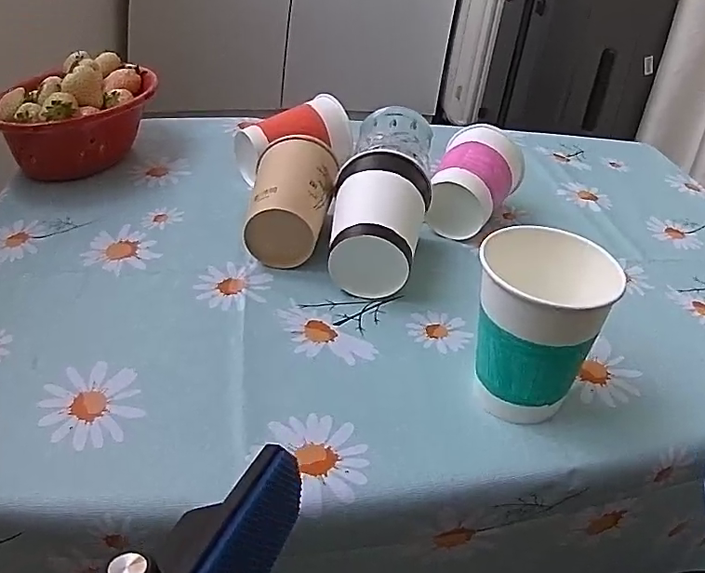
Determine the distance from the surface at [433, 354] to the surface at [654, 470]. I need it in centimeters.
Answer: 14.9 centimeters
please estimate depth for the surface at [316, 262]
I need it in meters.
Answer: 0.419 meters
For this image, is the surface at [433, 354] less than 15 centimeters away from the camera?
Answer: no
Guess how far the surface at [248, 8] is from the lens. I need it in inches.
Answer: 61.0 inches
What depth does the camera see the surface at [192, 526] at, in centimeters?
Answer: 9.1 centimeters
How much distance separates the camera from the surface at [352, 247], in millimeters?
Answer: 361 millimeters
